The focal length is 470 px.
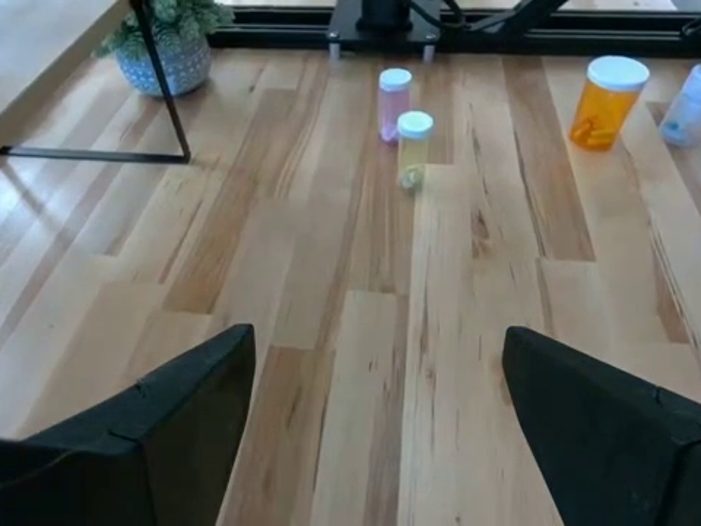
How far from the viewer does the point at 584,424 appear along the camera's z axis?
78mm

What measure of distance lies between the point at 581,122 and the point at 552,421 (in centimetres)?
39.6

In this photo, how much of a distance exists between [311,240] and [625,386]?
0.970 feet

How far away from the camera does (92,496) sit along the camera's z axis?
46 millimetres

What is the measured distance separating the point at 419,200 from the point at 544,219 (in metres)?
0.097

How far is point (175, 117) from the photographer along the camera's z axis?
0.399m

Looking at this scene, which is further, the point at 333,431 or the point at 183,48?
the point at 183,48

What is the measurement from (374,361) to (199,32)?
360 mm

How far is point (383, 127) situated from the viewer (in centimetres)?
42.8

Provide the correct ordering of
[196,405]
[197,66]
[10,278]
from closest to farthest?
[196,405], [10,278], [197,66]

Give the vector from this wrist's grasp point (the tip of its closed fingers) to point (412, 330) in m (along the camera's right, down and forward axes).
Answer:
(0.031, 0.024, 0.196)

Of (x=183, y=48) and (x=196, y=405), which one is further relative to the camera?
(x=183, y=48)

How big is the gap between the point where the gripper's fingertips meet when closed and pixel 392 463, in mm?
169

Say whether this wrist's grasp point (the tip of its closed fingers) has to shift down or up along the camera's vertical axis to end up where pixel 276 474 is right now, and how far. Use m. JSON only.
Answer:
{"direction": "down", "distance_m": 0.093}

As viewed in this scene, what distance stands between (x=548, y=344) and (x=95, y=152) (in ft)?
1.515

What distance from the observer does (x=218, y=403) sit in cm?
8.0

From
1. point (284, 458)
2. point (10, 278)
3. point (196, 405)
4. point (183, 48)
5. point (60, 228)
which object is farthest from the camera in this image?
point (183, 48)

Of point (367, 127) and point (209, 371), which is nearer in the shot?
point (209, 371)

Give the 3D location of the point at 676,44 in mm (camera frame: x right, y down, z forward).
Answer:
(349, -233, 505)

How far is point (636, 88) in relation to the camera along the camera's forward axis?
372mm

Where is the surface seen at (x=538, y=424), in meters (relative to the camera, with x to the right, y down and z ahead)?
(0.037, 0.032, 0.092)

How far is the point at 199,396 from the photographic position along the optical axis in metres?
0.072

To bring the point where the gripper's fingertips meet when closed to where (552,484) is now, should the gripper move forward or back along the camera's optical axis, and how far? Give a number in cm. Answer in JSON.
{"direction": "back", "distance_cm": 2.1}

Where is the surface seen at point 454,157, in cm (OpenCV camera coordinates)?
(9.2, -9.3, 41.8)

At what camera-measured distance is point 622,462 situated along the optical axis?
0.230 ft

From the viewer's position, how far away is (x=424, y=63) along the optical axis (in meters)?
0.528

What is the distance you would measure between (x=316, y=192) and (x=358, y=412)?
0.636 ft
